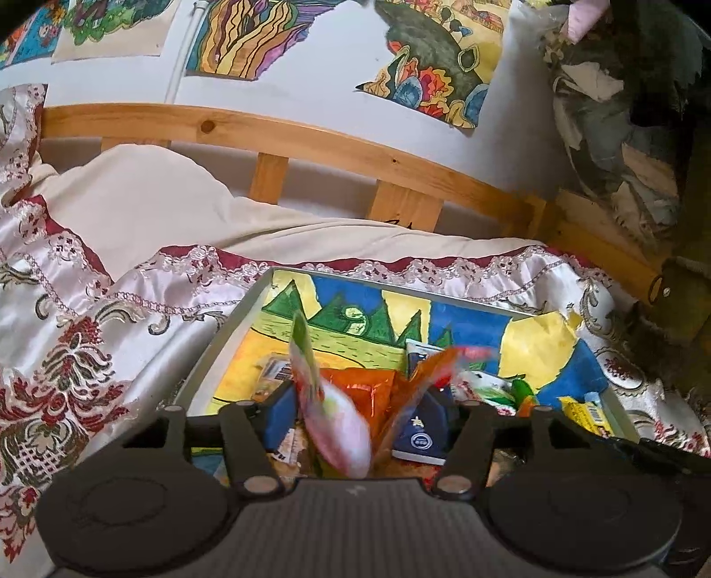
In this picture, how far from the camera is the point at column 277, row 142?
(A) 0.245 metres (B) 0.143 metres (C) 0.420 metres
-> C
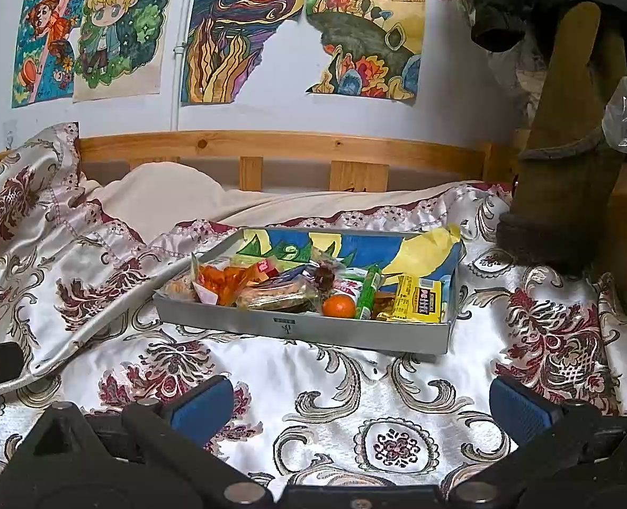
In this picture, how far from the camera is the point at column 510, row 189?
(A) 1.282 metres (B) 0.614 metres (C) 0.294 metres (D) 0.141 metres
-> B
